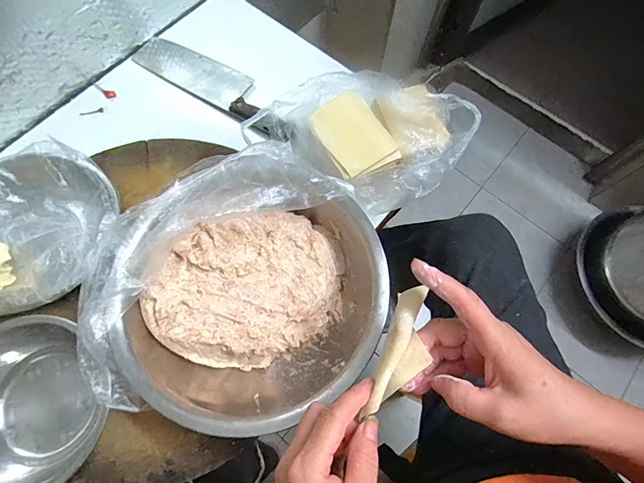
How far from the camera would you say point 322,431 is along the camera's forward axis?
0.246 meters

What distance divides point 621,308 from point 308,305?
3.141 ft

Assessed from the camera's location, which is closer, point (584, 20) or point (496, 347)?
point (496, 347)

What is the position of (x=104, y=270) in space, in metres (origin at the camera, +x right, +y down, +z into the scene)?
(-0.205, 0.028, 0.347)

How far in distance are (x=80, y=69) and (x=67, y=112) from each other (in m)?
0.069

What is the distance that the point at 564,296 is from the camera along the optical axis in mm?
981

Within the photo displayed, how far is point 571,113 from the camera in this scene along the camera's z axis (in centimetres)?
133.0

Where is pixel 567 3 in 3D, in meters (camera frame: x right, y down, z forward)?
(0.767, -0.742, 1.106)

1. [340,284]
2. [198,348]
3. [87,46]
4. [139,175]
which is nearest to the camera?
[198,348]

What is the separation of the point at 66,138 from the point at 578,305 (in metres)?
1.204

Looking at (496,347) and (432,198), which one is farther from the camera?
(432,198)

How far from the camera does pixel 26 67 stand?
0.522 meters

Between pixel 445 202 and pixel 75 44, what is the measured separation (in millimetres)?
972

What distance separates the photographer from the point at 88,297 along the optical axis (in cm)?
33.5

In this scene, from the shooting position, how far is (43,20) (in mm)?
505

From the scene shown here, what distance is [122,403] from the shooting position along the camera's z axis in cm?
34.1

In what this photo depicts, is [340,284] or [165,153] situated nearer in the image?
[340,284]

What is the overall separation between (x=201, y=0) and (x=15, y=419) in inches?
27.77

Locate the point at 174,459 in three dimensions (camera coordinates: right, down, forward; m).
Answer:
(-0.152, 0.226, 0.377)

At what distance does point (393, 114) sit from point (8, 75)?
1.765 ft

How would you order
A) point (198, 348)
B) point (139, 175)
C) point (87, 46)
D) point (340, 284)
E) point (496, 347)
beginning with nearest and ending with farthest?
point (496, 347) → point (198, 348) → point (340, 284) → point (139, 175) → point (87, 46)

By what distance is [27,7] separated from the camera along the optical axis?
0.484 metres

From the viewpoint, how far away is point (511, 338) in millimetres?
242
